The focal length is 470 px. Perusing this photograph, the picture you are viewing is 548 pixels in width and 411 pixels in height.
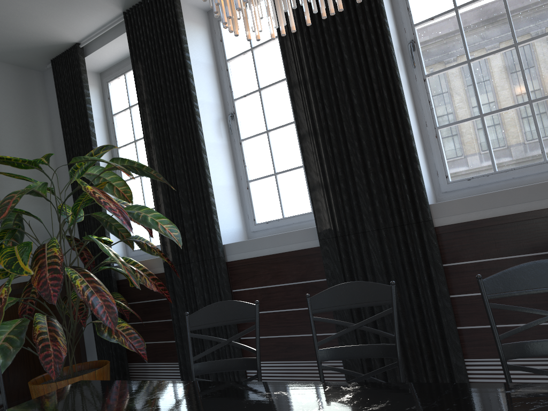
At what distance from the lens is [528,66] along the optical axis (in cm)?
272

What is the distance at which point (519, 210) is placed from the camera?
244 centimetres

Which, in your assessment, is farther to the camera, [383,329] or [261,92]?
[261,92]

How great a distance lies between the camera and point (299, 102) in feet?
10.2

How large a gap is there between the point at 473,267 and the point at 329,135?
114cm

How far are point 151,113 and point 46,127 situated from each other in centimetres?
159

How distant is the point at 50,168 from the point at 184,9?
2.15m

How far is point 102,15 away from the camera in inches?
158

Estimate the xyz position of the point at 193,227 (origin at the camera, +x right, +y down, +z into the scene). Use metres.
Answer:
(-0.62, 0.31, 3.64)

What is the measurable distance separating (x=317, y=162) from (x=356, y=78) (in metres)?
0.57

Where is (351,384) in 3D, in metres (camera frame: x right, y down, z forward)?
(0.24, 0.61, 1.46)

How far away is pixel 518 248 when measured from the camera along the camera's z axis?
8.02ft

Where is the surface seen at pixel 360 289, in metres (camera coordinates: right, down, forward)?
(0.34, 0.41, 1.88)

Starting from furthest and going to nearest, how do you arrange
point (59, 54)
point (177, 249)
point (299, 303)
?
point (59, 54), point (177, 249), point (299, 303)

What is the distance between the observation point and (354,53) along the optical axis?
2.87m

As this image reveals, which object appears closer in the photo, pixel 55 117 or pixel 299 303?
pixel 299 303

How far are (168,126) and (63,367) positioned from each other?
2011mm

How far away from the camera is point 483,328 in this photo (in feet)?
8.34

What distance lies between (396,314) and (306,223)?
5.97 feet

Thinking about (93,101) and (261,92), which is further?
(93,101)

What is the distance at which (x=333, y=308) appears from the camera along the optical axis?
1.94 meters

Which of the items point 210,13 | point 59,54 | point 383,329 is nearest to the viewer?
point 383,329

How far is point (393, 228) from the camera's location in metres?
2.75
